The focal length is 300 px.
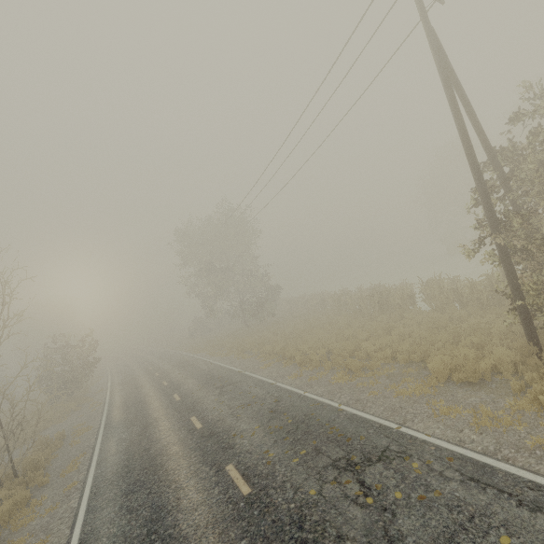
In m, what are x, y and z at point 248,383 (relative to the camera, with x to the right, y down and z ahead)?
(-1.09, 5.37, 14.50)

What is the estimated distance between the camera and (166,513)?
23.0 feet

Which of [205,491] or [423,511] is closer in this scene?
[423,511]

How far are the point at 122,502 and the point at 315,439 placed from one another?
17.7 feet

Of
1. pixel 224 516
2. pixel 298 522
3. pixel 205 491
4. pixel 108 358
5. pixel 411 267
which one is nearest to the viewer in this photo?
pixel 298 522

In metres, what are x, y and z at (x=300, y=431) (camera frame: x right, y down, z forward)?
(0.83, 4.50, 8.51)

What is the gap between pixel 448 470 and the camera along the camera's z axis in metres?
5.46

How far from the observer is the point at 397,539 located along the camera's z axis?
14.7 feet

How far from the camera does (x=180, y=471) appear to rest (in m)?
8.59

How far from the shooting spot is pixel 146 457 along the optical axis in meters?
10.3

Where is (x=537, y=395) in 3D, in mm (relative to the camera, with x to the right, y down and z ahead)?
(6030, 2799, 6643)

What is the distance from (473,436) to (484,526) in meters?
2.43

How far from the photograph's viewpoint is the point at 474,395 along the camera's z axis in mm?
7756

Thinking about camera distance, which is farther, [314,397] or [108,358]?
[108,358]

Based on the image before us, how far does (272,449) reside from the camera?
8.06m

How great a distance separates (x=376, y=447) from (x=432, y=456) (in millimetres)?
1209

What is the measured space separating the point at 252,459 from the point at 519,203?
36.5ft

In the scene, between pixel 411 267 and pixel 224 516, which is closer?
pixel 224 516

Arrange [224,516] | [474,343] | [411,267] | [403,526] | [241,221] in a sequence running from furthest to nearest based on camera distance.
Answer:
[411,267] → [241,221] → [474,343] → [224,516] → [403,526]

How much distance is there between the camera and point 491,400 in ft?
23.9

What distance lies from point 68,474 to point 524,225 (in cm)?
1787

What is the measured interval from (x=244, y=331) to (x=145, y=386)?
11.8m

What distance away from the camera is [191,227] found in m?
34.4
